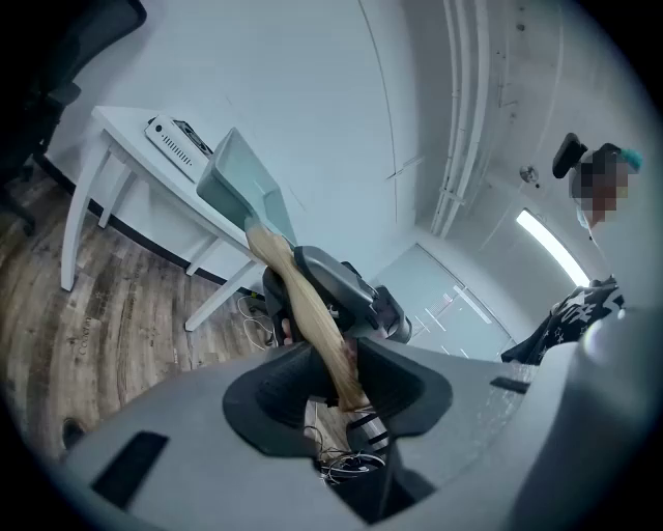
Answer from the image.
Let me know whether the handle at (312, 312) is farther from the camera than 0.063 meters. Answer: Yes
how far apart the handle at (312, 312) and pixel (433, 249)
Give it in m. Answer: 3.02 meters
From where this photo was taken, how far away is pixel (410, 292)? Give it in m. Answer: 2.41 meters
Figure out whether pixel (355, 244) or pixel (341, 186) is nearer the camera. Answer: Pixel (341, 186)
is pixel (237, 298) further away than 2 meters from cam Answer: No
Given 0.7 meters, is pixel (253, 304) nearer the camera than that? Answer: No
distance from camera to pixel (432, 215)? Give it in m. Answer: 2.70 meters
